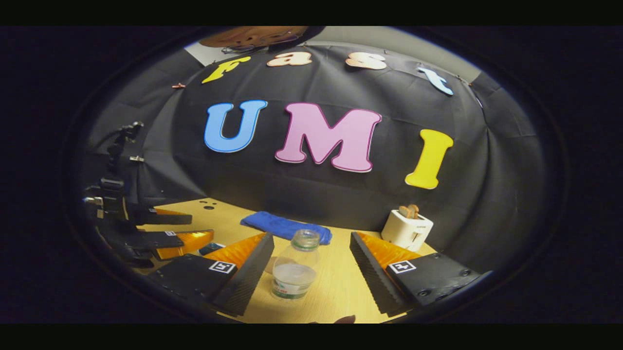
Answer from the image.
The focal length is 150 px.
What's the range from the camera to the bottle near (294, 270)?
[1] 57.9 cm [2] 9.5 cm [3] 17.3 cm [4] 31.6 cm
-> 3
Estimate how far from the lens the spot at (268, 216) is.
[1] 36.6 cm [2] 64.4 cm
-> 2
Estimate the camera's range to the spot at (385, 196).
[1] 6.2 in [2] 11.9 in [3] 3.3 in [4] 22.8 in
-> 4
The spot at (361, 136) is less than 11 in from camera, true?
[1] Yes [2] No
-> 2
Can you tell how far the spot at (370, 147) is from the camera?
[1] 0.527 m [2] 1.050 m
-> 1
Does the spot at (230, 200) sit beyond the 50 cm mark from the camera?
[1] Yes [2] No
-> 1
